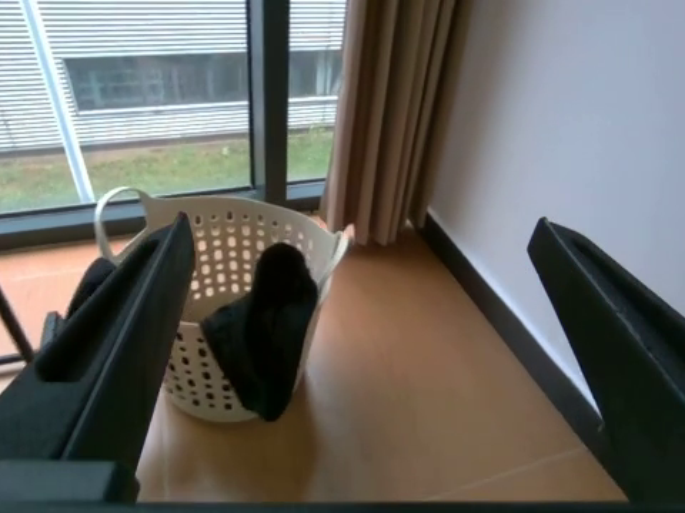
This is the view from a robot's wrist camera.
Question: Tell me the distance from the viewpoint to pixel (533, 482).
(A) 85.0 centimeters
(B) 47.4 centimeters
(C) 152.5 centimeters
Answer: A

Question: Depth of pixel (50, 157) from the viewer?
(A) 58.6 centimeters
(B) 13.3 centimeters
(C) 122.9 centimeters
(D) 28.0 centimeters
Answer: C

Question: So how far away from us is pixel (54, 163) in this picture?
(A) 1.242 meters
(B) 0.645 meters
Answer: A

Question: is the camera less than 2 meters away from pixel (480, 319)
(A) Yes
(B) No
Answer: A

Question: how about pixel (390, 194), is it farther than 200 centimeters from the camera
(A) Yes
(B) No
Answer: B

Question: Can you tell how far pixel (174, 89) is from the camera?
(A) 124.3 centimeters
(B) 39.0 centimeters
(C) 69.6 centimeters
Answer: A

